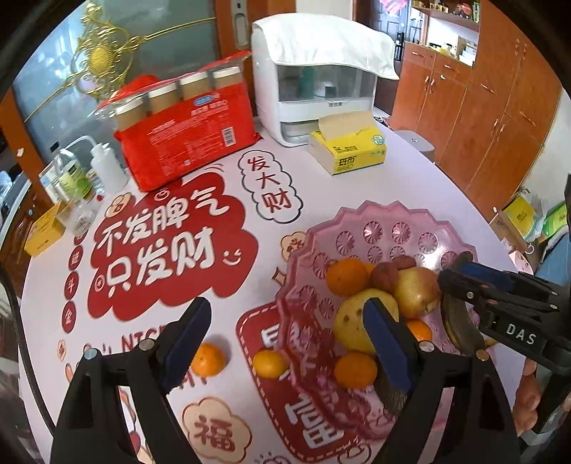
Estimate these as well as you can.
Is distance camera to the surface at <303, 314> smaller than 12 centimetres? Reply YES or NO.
NO
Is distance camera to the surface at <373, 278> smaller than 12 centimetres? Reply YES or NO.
NO
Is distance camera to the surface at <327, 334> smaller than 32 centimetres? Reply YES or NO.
YES
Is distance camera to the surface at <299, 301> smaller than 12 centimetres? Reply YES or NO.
NO
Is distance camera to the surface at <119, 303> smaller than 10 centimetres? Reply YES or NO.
NO
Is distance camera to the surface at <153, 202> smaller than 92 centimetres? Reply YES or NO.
YES
